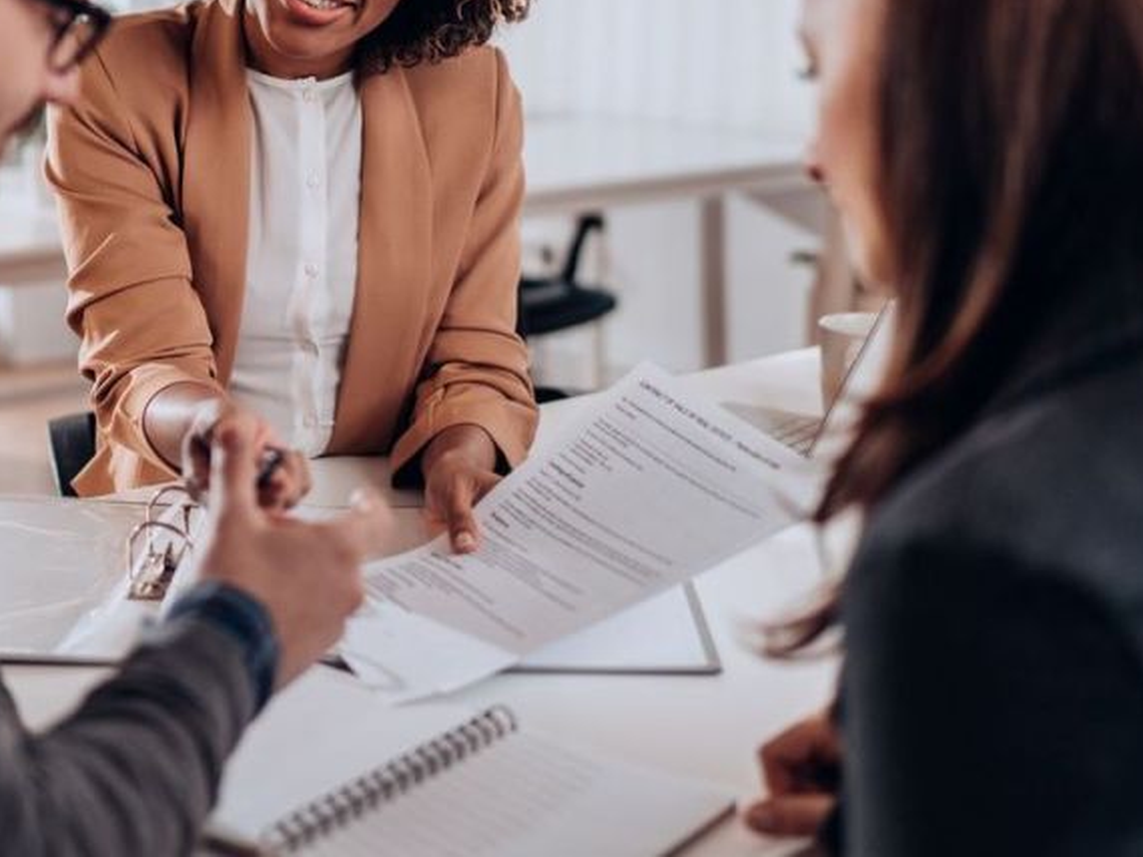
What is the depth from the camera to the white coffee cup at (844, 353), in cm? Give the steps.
Edges: (872, 311), (824, 405)
Physical span across the view ≈ 10.7 cm
Apparent span = √((872 - 824)² + (405 - 311)²) = 106 px
Focal length ≈ 1840 px
Depth = focal length × physical span / apparent span = 1840 × 10.7 / 106 = 185.7 cm
